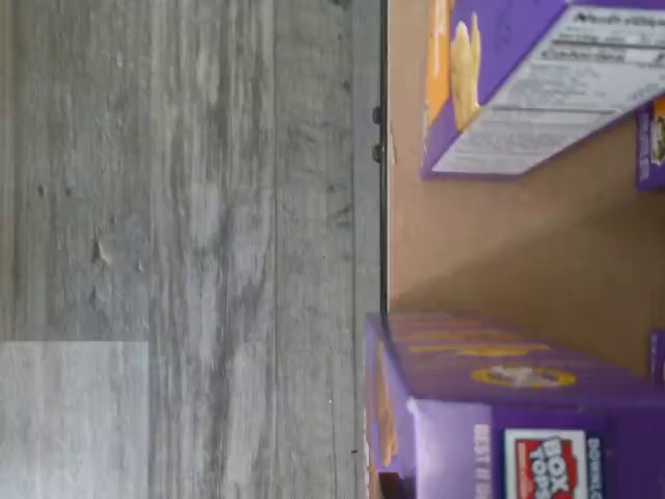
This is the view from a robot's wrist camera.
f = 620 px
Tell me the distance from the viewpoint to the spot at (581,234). approximately 310mm
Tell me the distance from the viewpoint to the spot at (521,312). approximately 310mm
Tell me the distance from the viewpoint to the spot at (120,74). approximately 381mm
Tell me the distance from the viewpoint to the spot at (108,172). approximately 379mm
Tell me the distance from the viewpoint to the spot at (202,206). approximately 380mm
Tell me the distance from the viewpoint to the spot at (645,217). approximately 309mm
